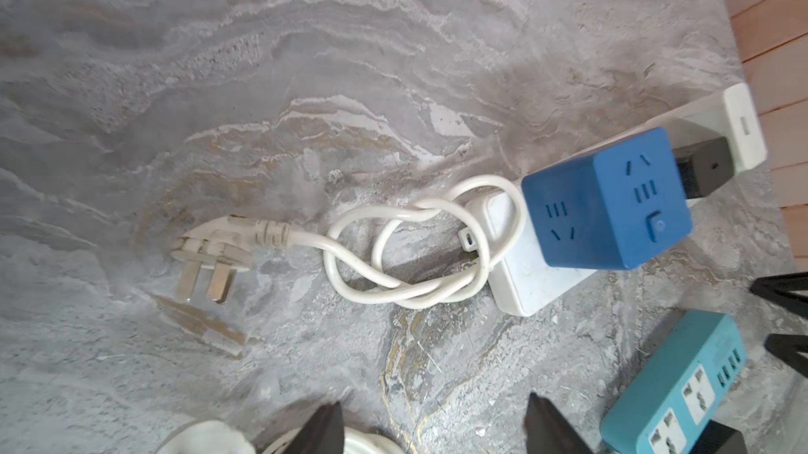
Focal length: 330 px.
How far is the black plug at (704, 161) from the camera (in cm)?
20.7
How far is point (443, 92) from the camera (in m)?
0.236
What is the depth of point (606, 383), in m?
0.274
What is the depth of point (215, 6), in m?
0.184
